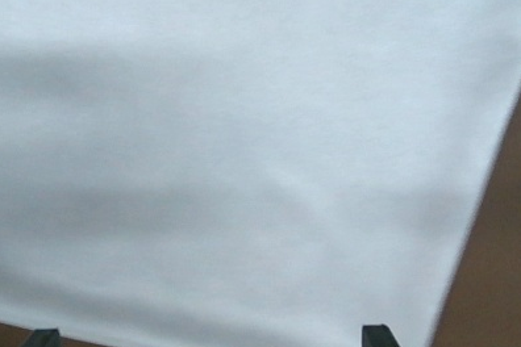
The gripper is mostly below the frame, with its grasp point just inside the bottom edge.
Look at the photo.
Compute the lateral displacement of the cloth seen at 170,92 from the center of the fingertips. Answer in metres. left 0.037 m
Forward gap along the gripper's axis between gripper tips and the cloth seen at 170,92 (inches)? 6.7 in
